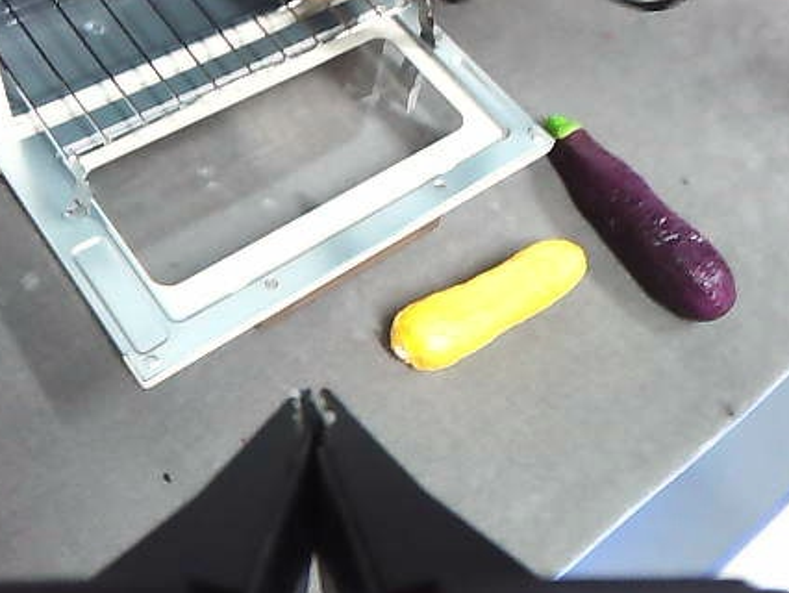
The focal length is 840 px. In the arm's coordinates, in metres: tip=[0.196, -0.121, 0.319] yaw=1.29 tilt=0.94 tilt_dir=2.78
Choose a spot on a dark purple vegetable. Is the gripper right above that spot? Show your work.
Dark purple vegetable: pixel (665, 254)
Spot straight below the gripper: below the image
Offset right in the image ≈ 0.237 m
Offset up in the image ≈ 0.224 m
Image right, in the arm's axes = (cos(yaw), sin(yaw)) = (cos(1.29), sin(1.29)) = (0.277, 0.961)
Image up, in the arm's axes = (-sin(yaw), cos(yaw)) = (-0.961, 0.277)
Move = offset right · image right + offset up · image up = 0.237 · (0.277, 0.961) + 0.224 · (-0.961, 0.277) = (-0.150, 0.290) m
Goal = tip + move = (0.196, -0.121) + (-0.150, 0.290) = (0.046, 0.169) m
Length of the move = √((-0.150)² + 0.290²) = 0.326 m
Lined up (within 0.02 m)? 0.326 ≥ 0.02, so no
